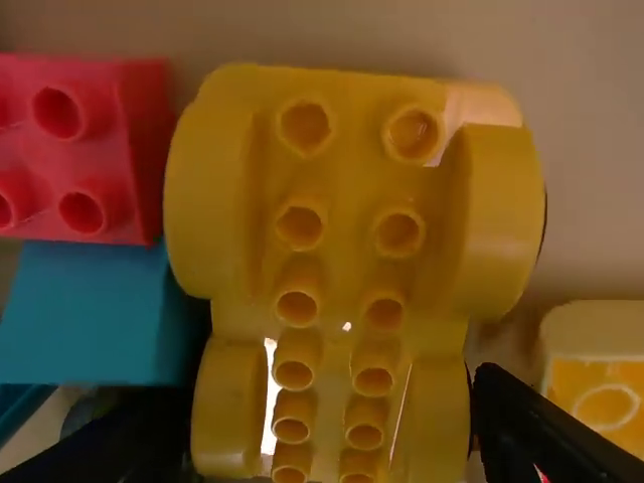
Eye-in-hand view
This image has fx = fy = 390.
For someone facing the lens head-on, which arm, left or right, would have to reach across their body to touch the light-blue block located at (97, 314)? left
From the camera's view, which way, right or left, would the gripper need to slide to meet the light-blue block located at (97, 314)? left
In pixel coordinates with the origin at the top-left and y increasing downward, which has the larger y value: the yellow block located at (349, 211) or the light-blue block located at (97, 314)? the light-blue block
